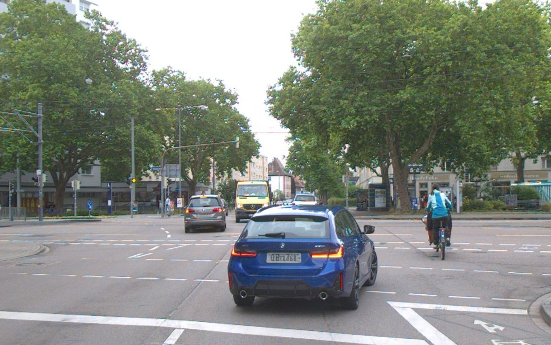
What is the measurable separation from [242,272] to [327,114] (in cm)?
4462

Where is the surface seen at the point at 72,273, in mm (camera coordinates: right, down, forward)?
(-4478, 2118, 15992)

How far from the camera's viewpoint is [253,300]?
390 inches

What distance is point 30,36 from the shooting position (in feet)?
246

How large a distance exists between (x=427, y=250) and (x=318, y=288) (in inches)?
426

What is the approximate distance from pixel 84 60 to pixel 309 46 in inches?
1210

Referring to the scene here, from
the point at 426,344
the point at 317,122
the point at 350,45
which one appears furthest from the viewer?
the point at 317,122

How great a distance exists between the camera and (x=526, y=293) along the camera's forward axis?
39.3 ft

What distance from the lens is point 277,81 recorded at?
5860 centimetres

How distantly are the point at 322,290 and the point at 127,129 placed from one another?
6609cm

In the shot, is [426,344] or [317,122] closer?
[426,344]

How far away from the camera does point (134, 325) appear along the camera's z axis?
910 cm

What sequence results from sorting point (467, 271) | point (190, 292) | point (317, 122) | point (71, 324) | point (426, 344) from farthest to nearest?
point (317, 122) > point (467, 271) > point (190, 292) > point (71, 324) > point (426, 344)

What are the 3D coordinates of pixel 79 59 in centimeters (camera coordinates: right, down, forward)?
(-1920, -1056, 7190)

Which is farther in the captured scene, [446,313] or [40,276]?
[40,276]

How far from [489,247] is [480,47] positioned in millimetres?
33583

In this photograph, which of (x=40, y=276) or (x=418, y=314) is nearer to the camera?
(x=418, y=314)

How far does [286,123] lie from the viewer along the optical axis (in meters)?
57.8

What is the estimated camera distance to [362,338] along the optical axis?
314 inches

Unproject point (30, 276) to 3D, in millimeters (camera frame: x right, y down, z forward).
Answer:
(-5208, 2118, 15456)

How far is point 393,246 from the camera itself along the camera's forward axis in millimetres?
21352

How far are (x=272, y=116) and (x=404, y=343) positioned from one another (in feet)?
174

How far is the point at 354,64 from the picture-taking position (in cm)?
5411
